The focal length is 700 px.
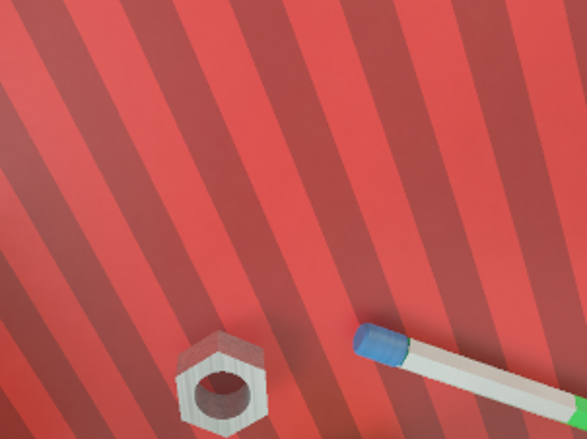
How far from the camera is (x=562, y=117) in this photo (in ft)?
0.641

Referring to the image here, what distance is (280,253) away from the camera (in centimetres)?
20.0

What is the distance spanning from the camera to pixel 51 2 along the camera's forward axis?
17.3 centimetres

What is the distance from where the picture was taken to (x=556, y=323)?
21.5 centimetres

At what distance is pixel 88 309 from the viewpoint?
0.200 metres

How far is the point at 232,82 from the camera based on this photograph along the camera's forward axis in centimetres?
18.4

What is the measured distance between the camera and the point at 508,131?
0.195 meters

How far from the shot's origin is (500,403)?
0.223 metres
